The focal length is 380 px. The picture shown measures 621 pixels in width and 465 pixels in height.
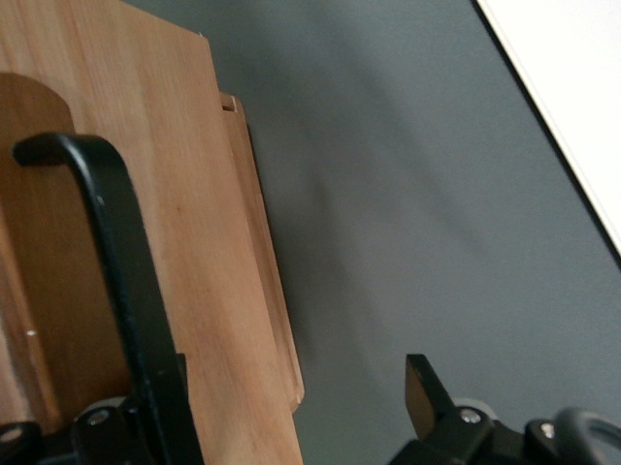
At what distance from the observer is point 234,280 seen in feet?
0.674

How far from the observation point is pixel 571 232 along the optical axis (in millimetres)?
293

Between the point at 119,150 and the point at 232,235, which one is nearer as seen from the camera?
the point at 119,150

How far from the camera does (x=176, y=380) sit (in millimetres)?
111

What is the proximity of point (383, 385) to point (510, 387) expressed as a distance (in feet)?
0.393

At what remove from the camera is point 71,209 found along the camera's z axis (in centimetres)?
13.2

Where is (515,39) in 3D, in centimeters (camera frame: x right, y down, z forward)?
(15.4, -14.9, 28.3)

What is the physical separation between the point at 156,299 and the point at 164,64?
5.28 inches

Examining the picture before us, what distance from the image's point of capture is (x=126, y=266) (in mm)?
100

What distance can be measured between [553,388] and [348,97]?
1.034 ft

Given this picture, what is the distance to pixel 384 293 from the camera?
14.50 inches

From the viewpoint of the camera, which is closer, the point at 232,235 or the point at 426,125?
the point at 232,235

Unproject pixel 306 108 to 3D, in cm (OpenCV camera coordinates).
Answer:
(-0.9, -12.2, 36.6)

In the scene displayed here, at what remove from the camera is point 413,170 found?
334mm

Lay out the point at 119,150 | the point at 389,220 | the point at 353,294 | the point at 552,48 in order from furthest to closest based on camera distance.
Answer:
the point at 353,294, the point at 389,220, the point at 552,48, the point at 119,150

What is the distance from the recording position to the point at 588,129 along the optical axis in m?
0.275

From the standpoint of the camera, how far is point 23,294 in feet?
0.378

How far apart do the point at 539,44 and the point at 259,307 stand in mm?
280

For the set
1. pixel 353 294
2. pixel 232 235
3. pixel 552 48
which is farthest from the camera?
pixel 353 294

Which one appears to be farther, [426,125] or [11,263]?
[426,125]

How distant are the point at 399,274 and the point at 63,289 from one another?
287mm

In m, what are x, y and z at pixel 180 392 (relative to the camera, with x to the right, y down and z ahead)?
(-0.040, 0.048, 0.112)
